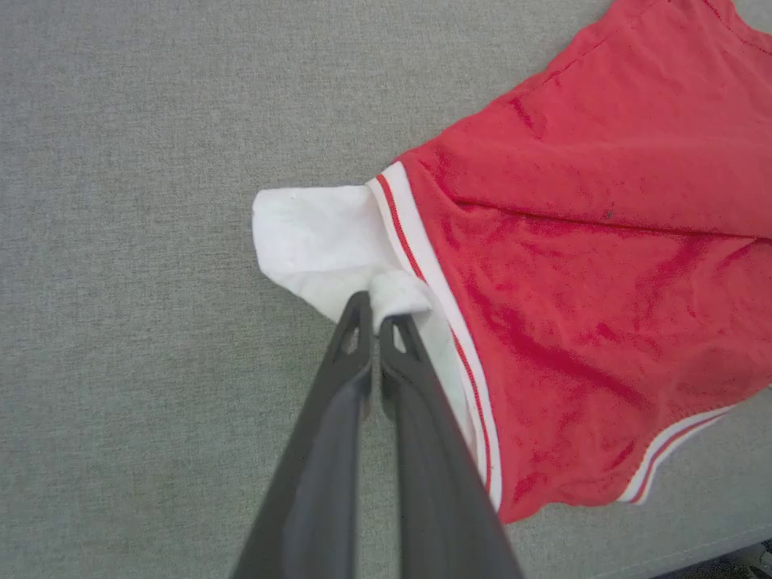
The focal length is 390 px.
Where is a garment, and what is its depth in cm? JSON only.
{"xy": [611, 242], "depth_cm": 19.8}
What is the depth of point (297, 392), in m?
0.170
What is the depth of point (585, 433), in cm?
17.3
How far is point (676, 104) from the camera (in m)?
0.226
